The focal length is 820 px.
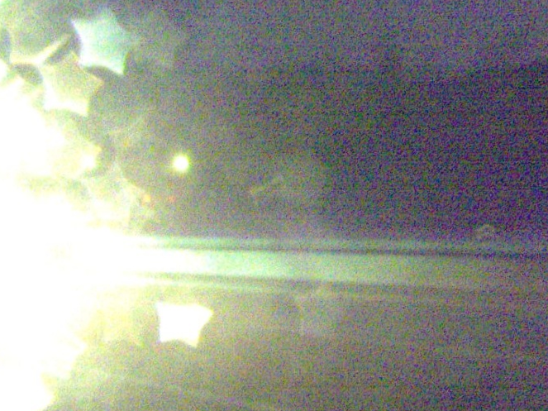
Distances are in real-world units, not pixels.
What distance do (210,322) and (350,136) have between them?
43.8 m

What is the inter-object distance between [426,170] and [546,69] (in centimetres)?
1033

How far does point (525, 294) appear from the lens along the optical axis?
14.8m

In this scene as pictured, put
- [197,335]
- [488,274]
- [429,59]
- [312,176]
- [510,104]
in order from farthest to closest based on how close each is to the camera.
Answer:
1. [429,59]
2. [312,176]
3. [510,104]
4. [488,274]
5. [197,335]

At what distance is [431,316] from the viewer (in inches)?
545

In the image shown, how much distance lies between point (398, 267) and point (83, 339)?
7.69 metres

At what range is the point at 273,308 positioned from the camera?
51.5 ft

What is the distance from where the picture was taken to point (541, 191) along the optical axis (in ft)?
149

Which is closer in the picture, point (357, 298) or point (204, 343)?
point (204, 343)

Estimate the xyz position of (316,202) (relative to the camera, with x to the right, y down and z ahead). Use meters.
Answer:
(3.12, -0.24, 58.92)

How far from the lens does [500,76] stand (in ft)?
179

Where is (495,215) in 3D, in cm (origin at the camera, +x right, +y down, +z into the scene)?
(1260, 54, 4600)

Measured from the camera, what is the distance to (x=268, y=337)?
11.5 metres

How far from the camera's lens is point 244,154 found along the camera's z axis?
78940 mm

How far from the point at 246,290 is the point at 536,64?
1515 inches

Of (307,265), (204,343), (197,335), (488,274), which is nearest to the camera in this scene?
(204,343)

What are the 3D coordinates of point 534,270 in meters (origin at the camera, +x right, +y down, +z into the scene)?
(4.78, 1.15, 14.75)

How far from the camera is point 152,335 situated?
1179 centimetres

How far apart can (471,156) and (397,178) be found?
4.87 metres

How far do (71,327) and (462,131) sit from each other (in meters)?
41.7

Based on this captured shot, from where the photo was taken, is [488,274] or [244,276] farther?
[244,276]

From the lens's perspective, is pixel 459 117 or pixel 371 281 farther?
pixel 459 117

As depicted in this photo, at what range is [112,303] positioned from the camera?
1726 centimetres
